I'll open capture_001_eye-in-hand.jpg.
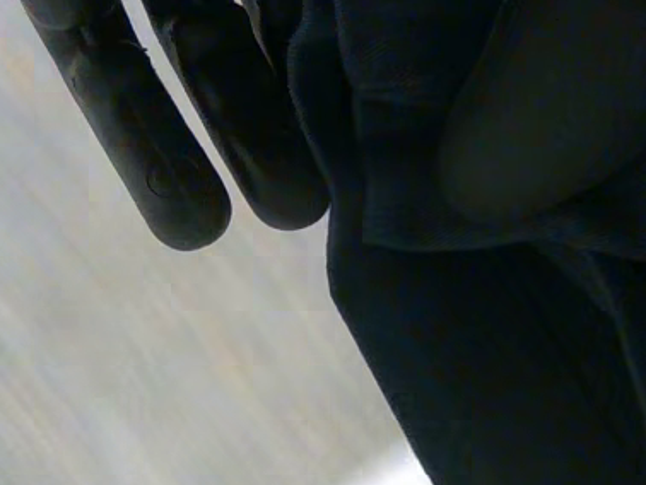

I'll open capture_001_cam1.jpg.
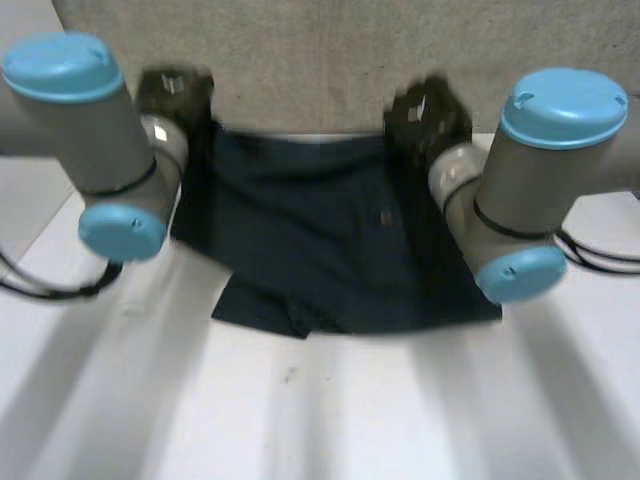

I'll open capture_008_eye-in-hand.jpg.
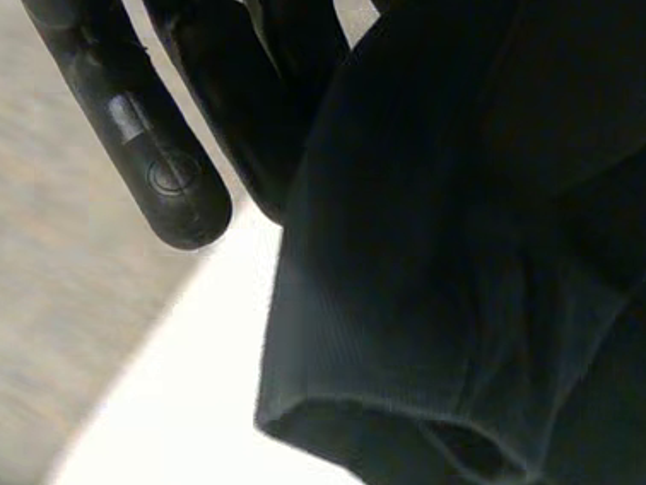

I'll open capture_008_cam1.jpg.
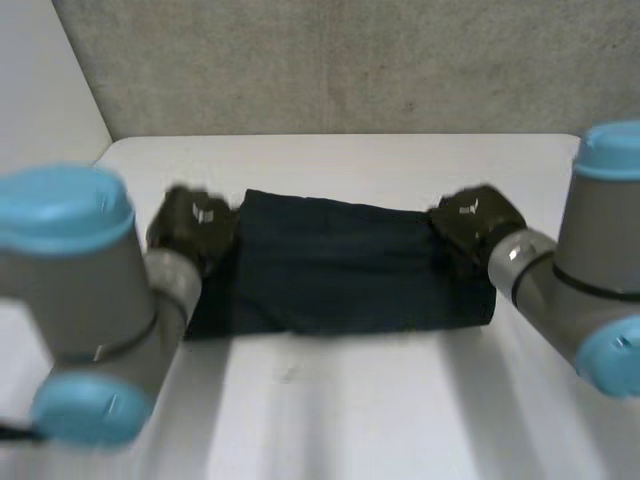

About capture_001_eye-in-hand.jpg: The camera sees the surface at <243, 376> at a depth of 556 mm.
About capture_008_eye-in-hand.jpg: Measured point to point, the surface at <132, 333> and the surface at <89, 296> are 60 mm apart.
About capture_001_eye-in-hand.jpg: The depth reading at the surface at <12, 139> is 532 mm.
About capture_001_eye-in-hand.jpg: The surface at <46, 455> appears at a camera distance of 552 mm.
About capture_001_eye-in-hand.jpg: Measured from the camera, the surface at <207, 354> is 553 mm away.
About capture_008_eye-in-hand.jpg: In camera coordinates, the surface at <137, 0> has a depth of 631 mm.
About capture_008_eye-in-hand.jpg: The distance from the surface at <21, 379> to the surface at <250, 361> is 314 mm.
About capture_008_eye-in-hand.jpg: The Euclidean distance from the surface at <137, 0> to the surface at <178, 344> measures 322 mm.
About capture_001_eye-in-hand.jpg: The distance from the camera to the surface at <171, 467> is 558 mm.
